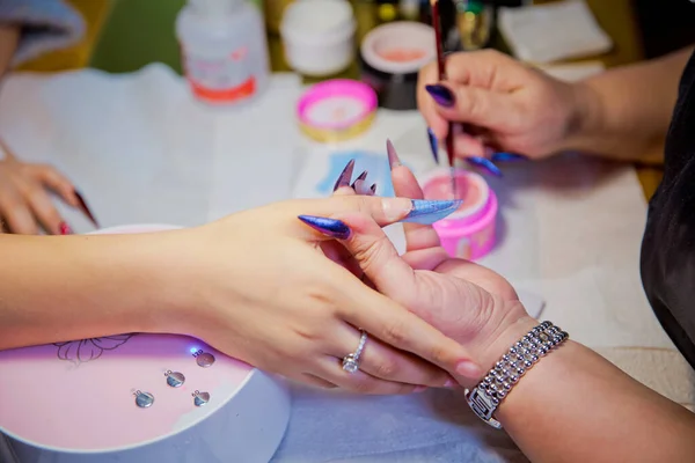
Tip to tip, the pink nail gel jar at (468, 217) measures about 55 millimetres.
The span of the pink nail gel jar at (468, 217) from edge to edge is 39 millimetres.
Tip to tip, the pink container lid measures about 57 millimetres.
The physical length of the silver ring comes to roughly 21 millimetres.
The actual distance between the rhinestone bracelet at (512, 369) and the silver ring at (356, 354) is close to 78 millimetres.
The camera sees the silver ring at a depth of 560 millimetres.
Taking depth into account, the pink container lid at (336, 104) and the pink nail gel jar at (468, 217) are 186 millimetres apart.
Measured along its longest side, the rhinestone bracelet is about 58 millimetres.
